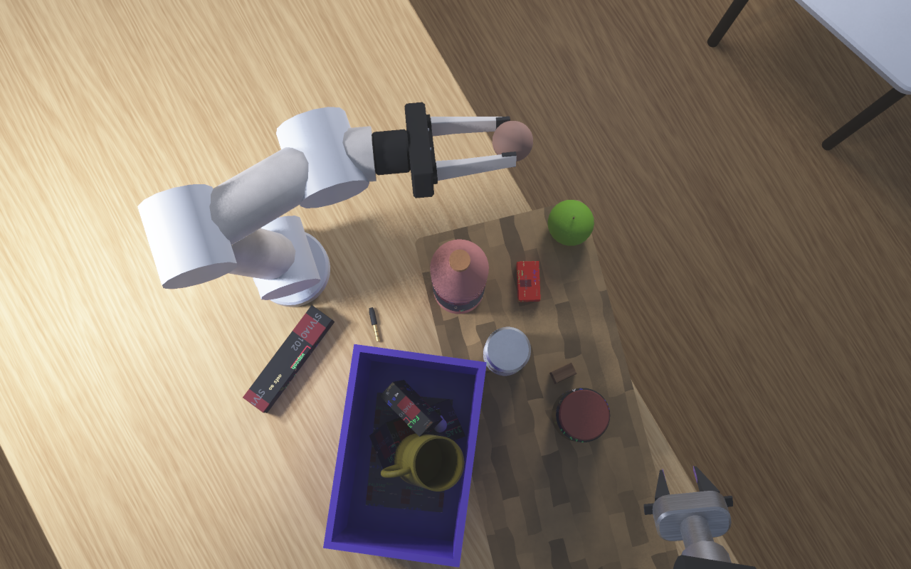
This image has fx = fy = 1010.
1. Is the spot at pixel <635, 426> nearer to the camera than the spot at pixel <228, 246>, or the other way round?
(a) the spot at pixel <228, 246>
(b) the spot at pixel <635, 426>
(a) the spot at pixel <228, 246>
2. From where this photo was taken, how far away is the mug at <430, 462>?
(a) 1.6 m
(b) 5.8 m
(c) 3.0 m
(a) 1.6 m
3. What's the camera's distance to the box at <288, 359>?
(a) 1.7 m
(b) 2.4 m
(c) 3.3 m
(a) 1.7 m
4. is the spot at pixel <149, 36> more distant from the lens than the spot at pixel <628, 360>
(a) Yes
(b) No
(b) No
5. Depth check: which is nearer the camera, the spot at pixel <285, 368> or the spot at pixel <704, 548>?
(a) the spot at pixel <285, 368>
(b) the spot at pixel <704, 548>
(b) the spot at pixel <704, 548>
